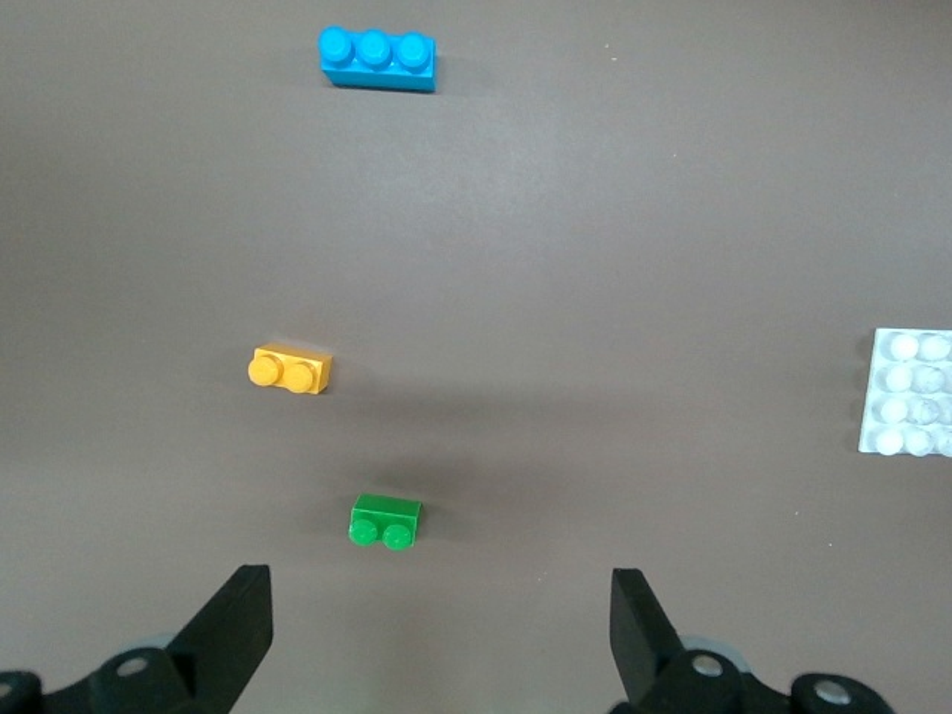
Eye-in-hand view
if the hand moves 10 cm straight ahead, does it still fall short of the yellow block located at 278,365 Yes
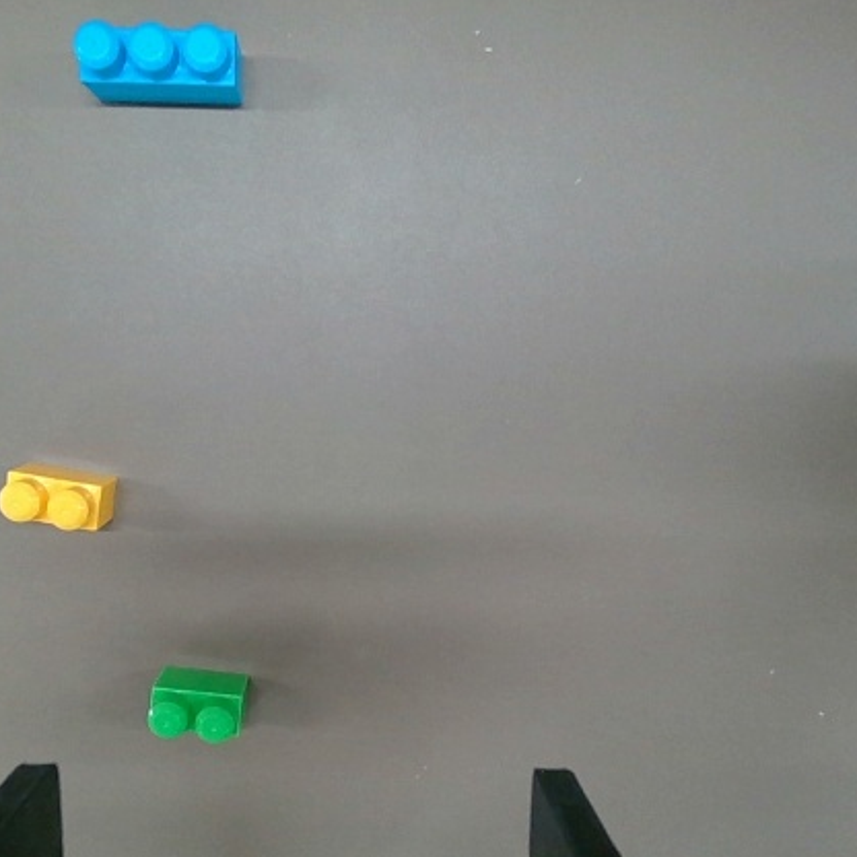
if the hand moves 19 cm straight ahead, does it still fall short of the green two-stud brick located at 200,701 Yes
